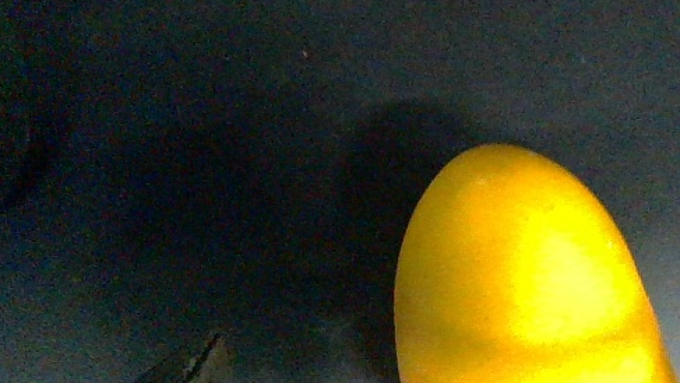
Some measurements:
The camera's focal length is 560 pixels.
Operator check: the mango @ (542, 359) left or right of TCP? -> right
